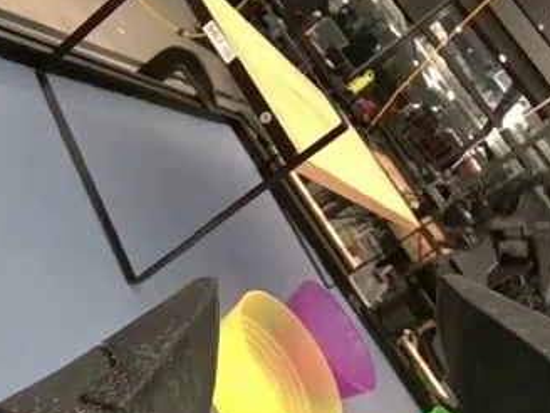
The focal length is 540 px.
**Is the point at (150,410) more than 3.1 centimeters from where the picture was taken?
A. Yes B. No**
A

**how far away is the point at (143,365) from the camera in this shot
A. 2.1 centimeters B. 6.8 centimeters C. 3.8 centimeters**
B

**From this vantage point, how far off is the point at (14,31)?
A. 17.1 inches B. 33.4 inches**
A

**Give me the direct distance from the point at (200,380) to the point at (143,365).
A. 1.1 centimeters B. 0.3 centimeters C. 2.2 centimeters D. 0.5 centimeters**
C

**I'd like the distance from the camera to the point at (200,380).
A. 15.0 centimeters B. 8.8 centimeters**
B

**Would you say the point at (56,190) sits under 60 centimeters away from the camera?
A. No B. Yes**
B

